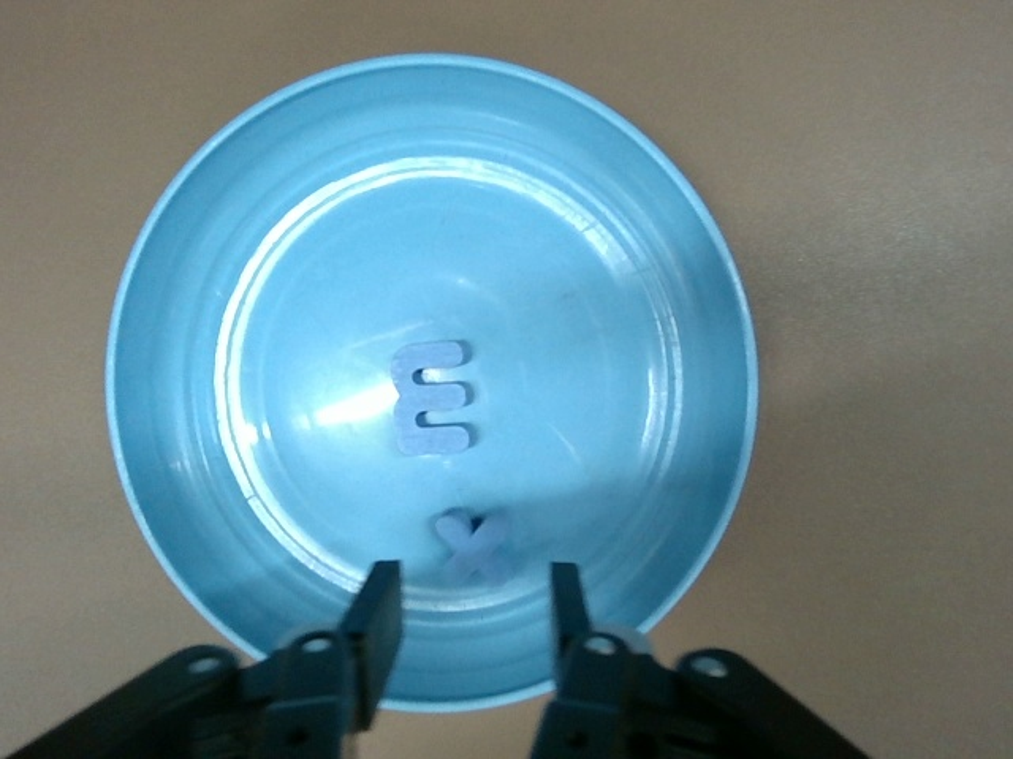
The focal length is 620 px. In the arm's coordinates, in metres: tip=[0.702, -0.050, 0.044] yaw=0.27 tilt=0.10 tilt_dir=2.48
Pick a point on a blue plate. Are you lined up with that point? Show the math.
Blue plate: pixel (431, 317)
Spot straight below the gripper: (487, 573)
Offset right in the image ≈ -0.018 m
Offset up in the image ≈ 0.085 m
Image right, in the arm's axes = (cos(yaw), sin(yaw)) = (cos(0.27), sin(0.27)) = (0.964, 0.267)
Image up, in the arm's axes = (-sin(yaw), cos(yaw)) = (-0.267, 0.964)
Move = offset right × image right + offset up × image up = -0.018 × (0.964, 0.267) + 0.085 × (-0.267, 0.964) = (-0.040, 0.077) m
Target = tip + move = (0.702, -0.050) + (-0.040, 0.077) = (0.662, 0.027) m
Distance to move = √((-0.040)² + 0.077²) = 0.087 m
Lined up (within 0.02 m)? 0.087 ≥ 0.02, so no
